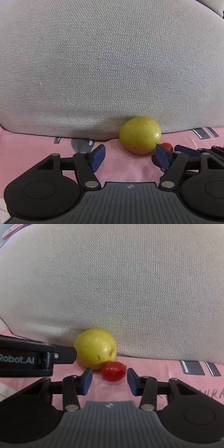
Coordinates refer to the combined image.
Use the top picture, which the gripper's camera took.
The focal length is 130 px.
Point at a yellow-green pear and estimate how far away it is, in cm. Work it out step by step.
Pixel: (140, 134)
Edges: (119, 134), (161, 136)
Apparent size = sqrt((161 - 119)^2 + (136 - 134)^2) = 42 px
True size: about 6.8 cm
Distance from the camera = focal length * true size / apparent size = 130 * 6.8 / 42 = 21.0 cm
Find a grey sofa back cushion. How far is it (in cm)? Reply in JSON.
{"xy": [122, 65], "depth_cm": 17.1}
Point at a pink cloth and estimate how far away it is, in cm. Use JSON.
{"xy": [34, 152], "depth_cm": 16.9}
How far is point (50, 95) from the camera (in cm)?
16.4
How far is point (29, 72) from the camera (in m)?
0.136
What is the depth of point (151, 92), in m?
0.204
